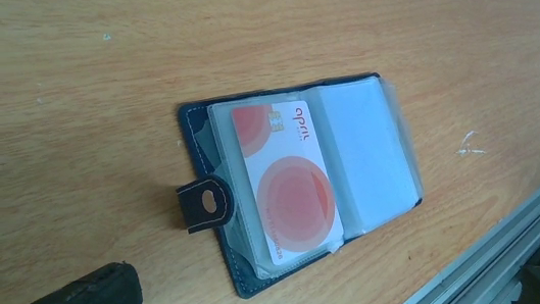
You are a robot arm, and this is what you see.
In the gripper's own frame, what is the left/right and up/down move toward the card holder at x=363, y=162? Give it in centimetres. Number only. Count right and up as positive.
2.3, -4.9
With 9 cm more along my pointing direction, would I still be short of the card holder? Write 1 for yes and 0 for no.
1
